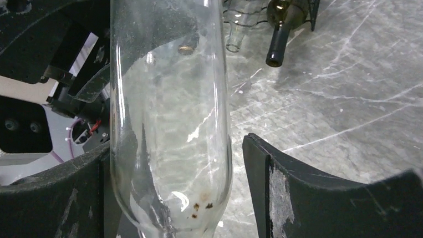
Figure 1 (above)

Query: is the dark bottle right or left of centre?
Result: Right
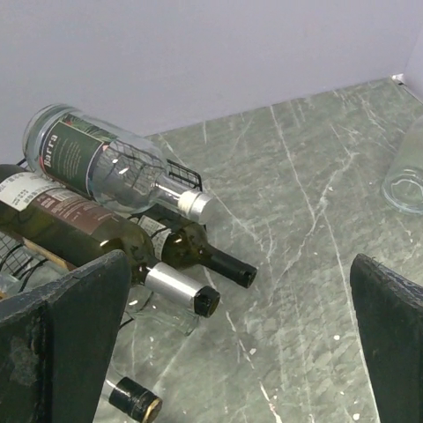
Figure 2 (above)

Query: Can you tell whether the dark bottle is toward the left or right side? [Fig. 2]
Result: Left
